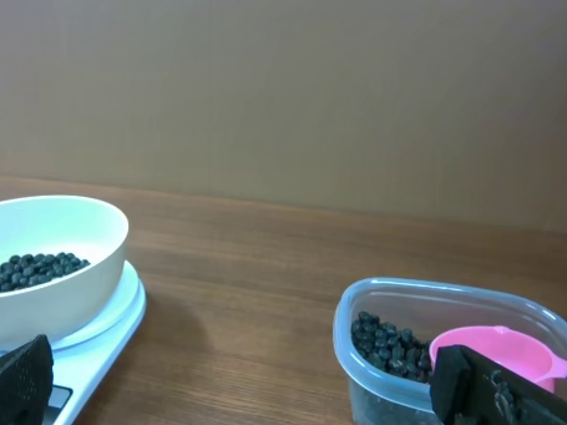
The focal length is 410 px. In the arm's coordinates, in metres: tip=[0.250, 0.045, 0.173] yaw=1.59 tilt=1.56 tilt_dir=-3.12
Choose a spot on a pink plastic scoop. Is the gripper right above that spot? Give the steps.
Pink plastic scoop: at (509, 347)
Where the gripper would land: below the picture
Error right in the picture ≈ 0.182 m
Error up in the picture ≈ 0.145 m
Picture right, in the arm's axes = (cos(yaw), sin(yaw)) = (cos(1.59), sin(1.59)) = (-0.019, 1.000)
Picture up, in the arm's axes = (-sin(yaw), cos(yaw)) = (-1.000, -0.019)
Move = error right × picture right + error up × picture up = 0.182 × (-0.019, 1.000) + 0.145 × (-1.000, -0.019) = (-0.148, 0.179) m
New position = tip + move = (0.250, 0.045) + (-0.148, 0.179) = (0.102, 0.224) m
Distance to move = √((-0.148)² + 0.179²) = 0.232 m
Lined up (within 0.02 m)? 0.232 ≥ 0.02, so no
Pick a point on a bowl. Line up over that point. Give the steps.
Bowl: at (49, 223)
Where the gripper would land: below the picture
Error right in the picture ≈ -0.197 m
Error up in the picture ≈ 0.281 m
Picture right, in the arm's axes = (cos(yaw), sin(yaw)) = (cos(1.59), sin(1.59)) = (-0.019, 1.000)
Picture up, in the arm's axes = (-sin(yaw), cos(yaw)) = (-1.000, -0.019)
Move = error right × picture right + error up × picture up = -0.197 × (-0.019, 1.000) + 0.281 × (-1.000, -0.019) = (-0.277, -0.202) m
New position = tip + move = (0.250, 0.045) + (-0.277, -0.202) = (-0.027, -0.157) m
Distance to move = √((-0.277)² + (-0.202)²) = 0.343 m
Lined up before moving (within 0.02 m)? 0.343 ≥ 0.02, so no
